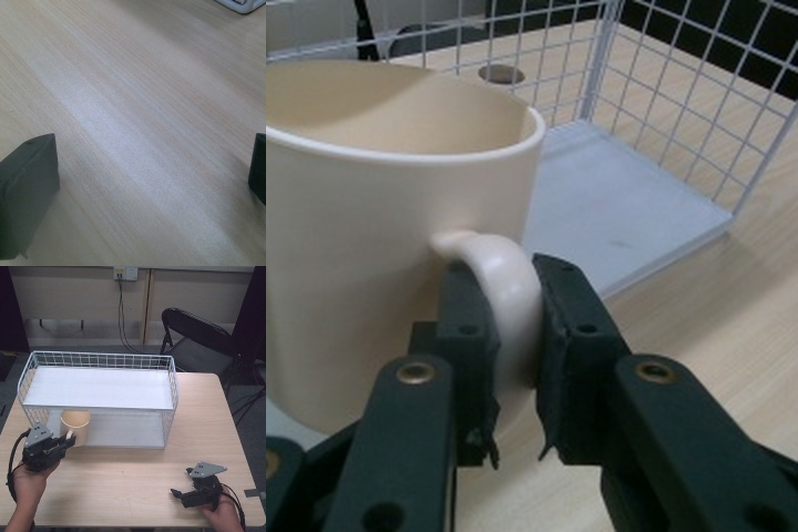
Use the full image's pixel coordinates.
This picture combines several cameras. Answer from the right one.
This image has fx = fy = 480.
Tell me how far it is between the cream mug seen at x=371, y=222 and the surface at x=608, y=351. Answer in mm. Answer in JSON. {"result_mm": 51}
What is the direct line distance between the surface at x=477, y=313 and the surface at x=655, y=82? Answer in mm. Answer in JSON. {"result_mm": 537}
Estimate the distance between the camera and the cream mug seen at x=371, y=222. Answer in mm. Answer in JSON. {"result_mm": 93}
How far is it from the surface at x=539, y=196 over to the surface at x=685, y=316? Answer in mm. Answer in JSON. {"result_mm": 123}
Estimate the camera's range to the surface at x=633, y=371. Answer in mm. Answer in JSON. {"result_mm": 75}
I'm checking: the surface at x=650, y=375 further than 180 millimetres from the camera? Answer in JSON. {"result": false}
How far is the surface at x=685, y=316 from where the picture was taken? Answer in mm. Answer in JSON. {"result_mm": 308}
Which object lies further away from the lens, the surface at x=608, y=351 or the surface at x=539, y=196? Answer in JSON. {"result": "surface at x=539, y=196"}
